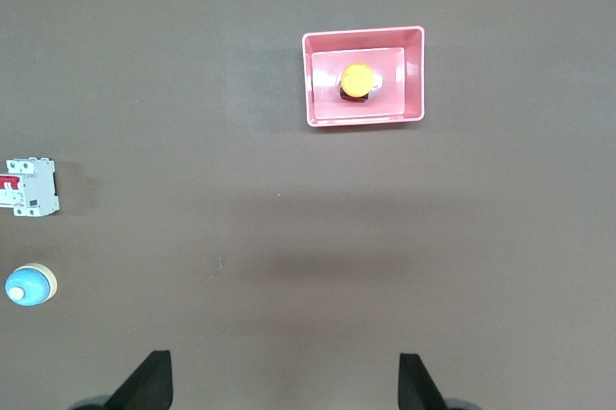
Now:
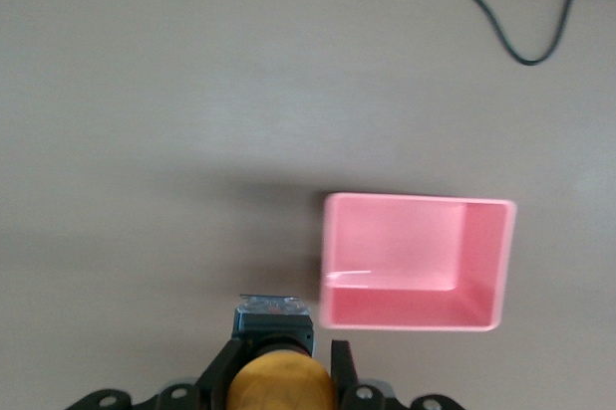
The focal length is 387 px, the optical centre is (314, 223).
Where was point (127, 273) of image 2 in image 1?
[175, 124]
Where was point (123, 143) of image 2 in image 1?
[163, 33]
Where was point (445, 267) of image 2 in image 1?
[391, 99]
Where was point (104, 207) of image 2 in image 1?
[156, 79]
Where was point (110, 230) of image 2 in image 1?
[161, 95]
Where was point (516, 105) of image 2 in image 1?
out of view
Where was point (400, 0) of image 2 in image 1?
out of view
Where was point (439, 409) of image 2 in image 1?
on the gripper
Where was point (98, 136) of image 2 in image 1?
[147, 30]
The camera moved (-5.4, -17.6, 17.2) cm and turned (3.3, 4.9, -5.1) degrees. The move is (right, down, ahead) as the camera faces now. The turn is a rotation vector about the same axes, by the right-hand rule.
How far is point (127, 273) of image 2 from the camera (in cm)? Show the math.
Match in image 1: (175, 124)
Lens distortion: small
With the camera's turn undone = (175, 124) rotated by (-3.3, -4.9, 5.1) degrees = (147, 131)
Parallax in y = 131 - 273 = -142 px
Pixels from centre = 131 - 223 = -92 px
Depth = (focal length × move down - pixels from centre × move ahead) / parallax = (387 × (-17.6) - (-92) × 17.2) / (-142) = (-6811.2 - (-1582.4)) / (-142) = -5228.8 / (-142) = 36.8 cm
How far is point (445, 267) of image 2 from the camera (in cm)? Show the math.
Match in image 1: (391, 99)
Lens distortion: small
With the camera's turn undone = (391, 99) rotated by (-3.3, -4.9, 5.1) degrees = (366, 130)
Parallax in y = 130 - 267 = -137 px
Pixels from centre = 130 - 223 = -93 px
Depth = (focal length × move down - pixels from centre × move ahead) / parallax = (387 × (-17.6) - (-93) × 17.2) / (-137) = (-6811.2 - (-1599.6)) / (-137) = -5211.6 / (-137) = 38.0 cm
